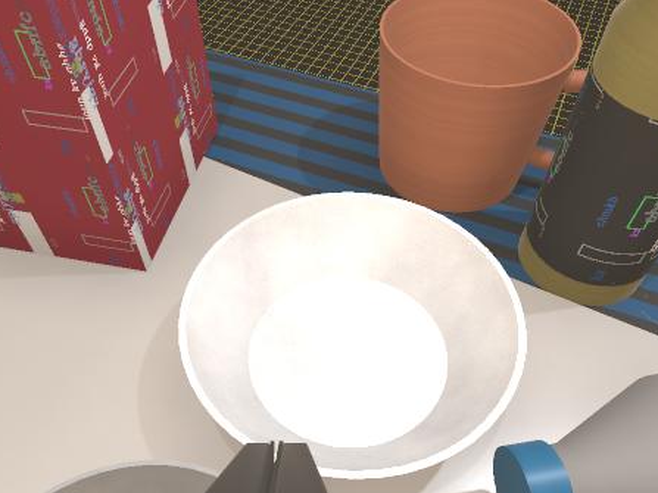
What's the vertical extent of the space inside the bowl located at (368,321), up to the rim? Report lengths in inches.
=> 1.2 in
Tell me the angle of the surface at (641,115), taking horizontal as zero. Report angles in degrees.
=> 89°
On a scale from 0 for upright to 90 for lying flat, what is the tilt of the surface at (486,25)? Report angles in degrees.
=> 4°
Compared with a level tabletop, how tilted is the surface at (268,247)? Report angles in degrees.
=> 57°
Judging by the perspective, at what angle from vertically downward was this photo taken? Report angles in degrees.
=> 42°
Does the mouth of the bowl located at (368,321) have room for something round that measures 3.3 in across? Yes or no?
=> Yes
